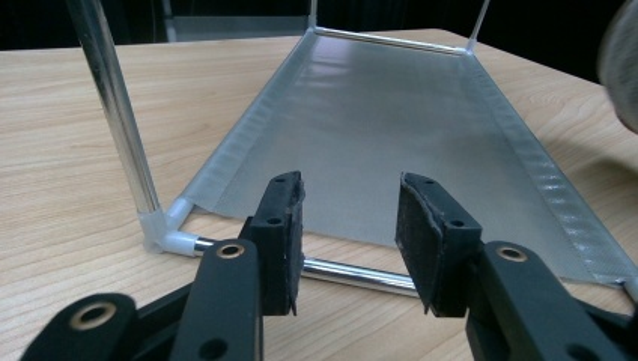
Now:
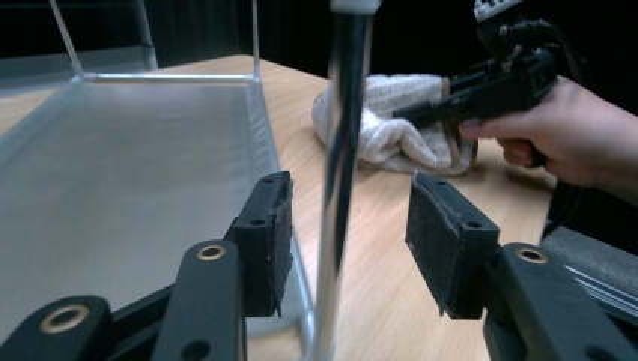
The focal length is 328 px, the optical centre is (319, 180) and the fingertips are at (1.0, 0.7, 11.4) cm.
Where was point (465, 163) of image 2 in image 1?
out of view
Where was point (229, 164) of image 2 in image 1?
[477, 122]
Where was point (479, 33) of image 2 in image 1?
out of view
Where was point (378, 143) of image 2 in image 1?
out of view
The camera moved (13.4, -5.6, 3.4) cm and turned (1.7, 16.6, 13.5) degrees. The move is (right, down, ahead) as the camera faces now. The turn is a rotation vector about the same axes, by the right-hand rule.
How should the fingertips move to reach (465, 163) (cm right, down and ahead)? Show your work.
In image 1: out of view, so can't triangulate
Depth ≈ 33.2 cm
Right of the camera = (x - centre x) · depth / focal length = (465 - 319) · 33.2 / 328 = 14.8 cm
Down from the camera = (y - centre y) · depth / focal length = (163 - 180) · 33.2 / 328 = -1.7 cm
From the fingertips = (right, down, depth) - fingertips = (14.8, -1.7, 33.2) - (1.0, 0.7, 11.4) = (13.8, -2.4, 21.8) cm
Between the fingers? no
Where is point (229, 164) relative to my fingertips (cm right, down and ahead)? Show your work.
In image 1: (477, 122)
Lens distortion: small
Corrected for the turn = (477, 122) rotated by (-1.7, -16.6, -13.5) degrees = (357, 115)
Shift in x = 357 - 229 = 128 px
Pixels from centre = 357 - 319 = 38 px
Depth = (focal length · move right - pixels from centre · move ahead) / shift = (328 · 13.4 - 38 · 3.4) / 128 = (4395.2 - 129.2) / 128 = 4266 / 128 = 33.3 cm
Right of the camera = (x - centre x) · depth / focal length = (229 - 319) · 33.3 / 328 = -9.1 cm
Down from the camera = (y - centre y) · depth / focal length = (164 - 180) · 33.3 / 328 = -1.6 cm
From the fingertips = (right, down, depth) - fingertips = (-9.1, -1.6, 33.3) - (1.0, 0.7, 11.4) = (-10.1, -2.3, 21.9) cm
Between the fingers? no
